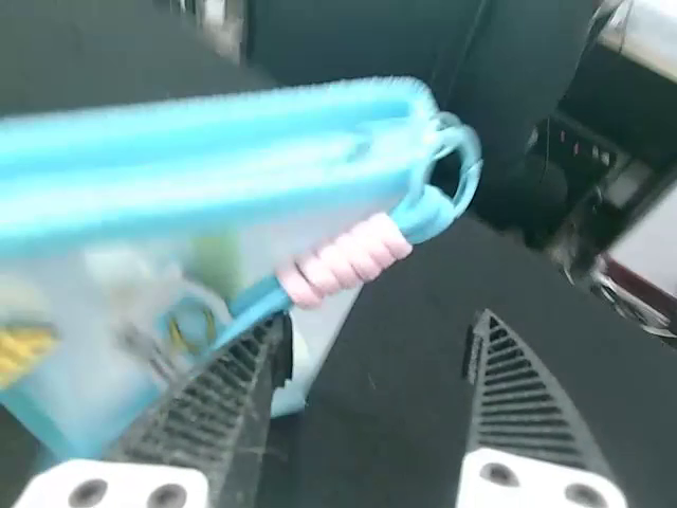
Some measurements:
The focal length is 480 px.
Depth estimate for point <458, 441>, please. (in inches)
12.0 inches
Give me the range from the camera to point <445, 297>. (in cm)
38.6 centimeters
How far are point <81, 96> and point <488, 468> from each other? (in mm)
498 millimeters
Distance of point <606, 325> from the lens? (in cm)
40.4 centimeters
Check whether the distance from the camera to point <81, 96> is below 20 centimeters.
no
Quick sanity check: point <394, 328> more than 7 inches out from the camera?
yes
